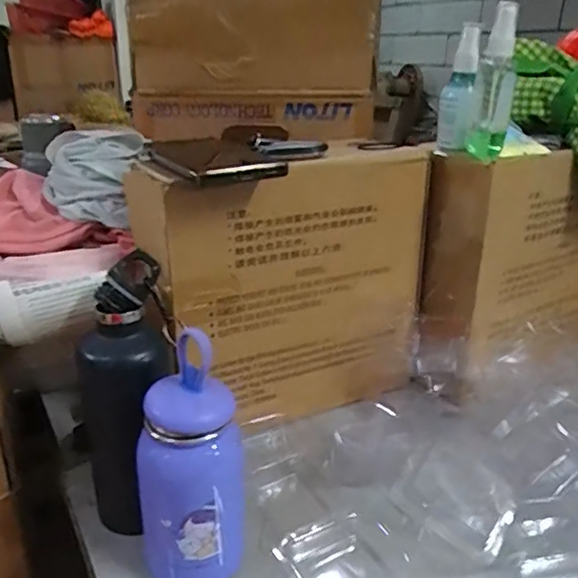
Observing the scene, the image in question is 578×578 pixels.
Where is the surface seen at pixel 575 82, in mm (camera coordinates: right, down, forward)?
(305, -220, 611)

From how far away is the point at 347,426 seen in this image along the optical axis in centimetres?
56.0

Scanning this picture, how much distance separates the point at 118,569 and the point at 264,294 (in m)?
0.262

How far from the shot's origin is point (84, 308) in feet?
1.484

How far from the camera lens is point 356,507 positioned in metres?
0.486

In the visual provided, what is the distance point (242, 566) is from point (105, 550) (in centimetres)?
11.4

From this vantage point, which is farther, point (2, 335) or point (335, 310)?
point (335, 310)

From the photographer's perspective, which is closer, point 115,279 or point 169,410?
point 169,410

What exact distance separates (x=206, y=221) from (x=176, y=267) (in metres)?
0.049

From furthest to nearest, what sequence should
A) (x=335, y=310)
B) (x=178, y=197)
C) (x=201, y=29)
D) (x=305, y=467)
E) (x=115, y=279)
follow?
1. (x=201, y=29)
2. (x=335, y=310)
3. (x=305, y=467)
4. (x=178, y=197)
5. (x=115, y=279)

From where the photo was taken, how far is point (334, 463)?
21.18 inches

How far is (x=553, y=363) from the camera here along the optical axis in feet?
2.092

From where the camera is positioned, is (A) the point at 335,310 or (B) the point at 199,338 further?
(A) the point at 335,310

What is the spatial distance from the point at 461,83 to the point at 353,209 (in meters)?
0.173

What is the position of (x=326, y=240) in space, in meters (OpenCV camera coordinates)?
(0.036, -0.048, 0.563)

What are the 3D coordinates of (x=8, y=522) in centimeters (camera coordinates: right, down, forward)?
(-27.1, 22.5, 55.3)

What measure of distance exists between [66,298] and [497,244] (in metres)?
0.414

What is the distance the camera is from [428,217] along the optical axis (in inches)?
23.96

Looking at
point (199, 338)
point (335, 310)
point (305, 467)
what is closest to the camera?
point (199, 338)

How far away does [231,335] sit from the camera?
552 mm

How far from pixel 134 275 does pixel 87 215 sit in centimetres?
22.0

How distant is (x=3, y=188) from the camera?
66.2 cm

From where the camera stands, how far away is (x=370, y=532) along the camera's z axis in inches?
18.55
